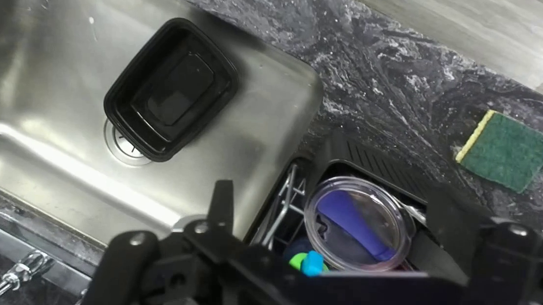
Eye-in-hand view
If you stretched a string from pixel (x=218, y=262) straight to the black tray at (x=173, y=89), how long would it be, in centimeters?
~57.1 centimeters.
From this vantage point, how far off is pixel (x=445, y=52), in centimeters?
~40.9 centimeters.
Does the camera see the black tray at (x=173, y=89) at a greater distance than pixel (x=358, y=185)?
Yes.
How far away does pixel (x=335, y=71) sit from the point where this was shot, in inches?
~17.1 inches.
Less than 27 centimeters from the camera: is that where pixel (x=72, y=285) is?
No.
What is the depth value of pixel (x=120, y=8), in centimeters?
~59.5 centimeters.
